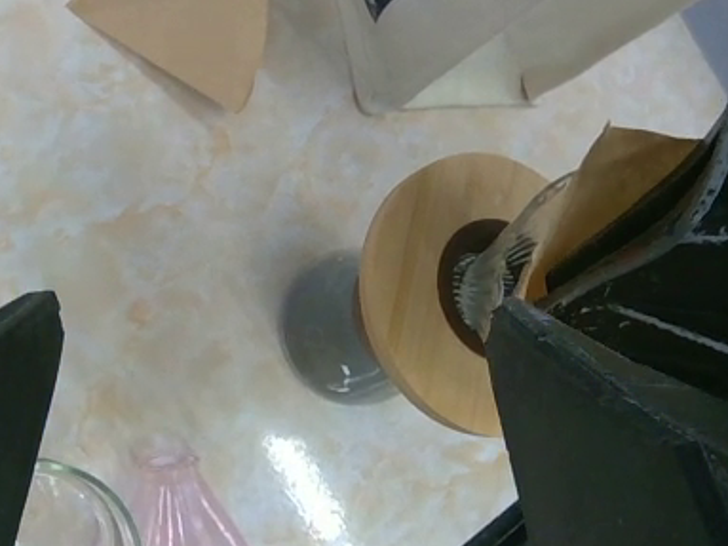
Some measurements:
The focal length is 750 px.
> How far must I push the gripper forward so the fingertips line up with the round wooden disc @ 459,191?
0.133 m
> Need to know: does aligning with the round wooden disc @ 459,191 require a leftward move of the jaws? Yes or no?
No
